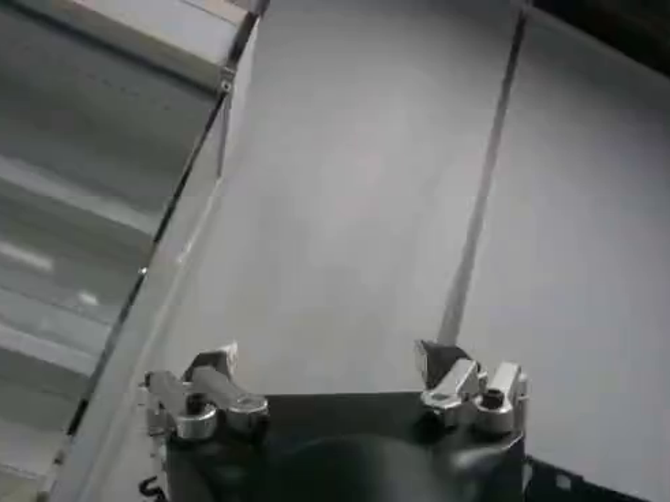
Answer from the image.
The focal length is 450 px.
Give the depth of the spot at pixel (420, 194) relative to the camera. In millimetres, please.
roughly 1909 mm
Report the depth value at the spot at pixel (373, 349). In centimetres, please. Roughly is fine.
roughly 173 cm
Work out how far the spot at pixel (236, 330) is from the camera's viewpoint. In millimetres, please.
roughly 1571 mm
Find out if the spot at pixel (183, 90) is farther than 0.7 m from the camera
yes
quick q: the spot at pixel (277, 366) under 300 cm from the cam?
yes
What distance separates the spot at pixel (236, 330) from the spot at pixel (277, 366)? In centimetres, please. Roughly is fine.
roughly 19 cm
